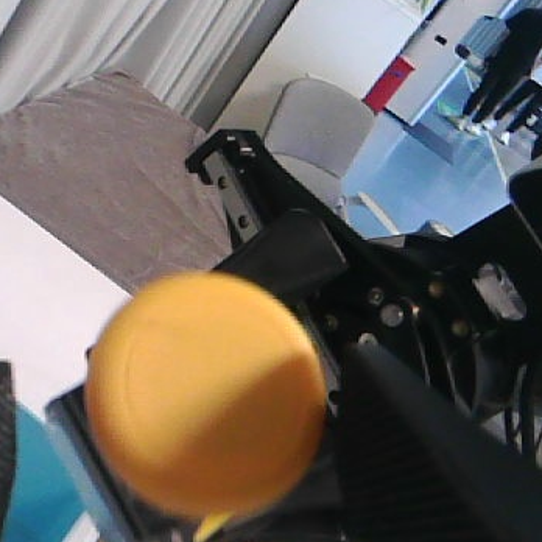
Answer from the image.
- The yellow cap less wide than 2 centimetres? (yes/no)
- no
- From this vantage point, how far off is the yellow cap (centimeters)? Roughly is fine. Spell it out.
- eleven centimetres
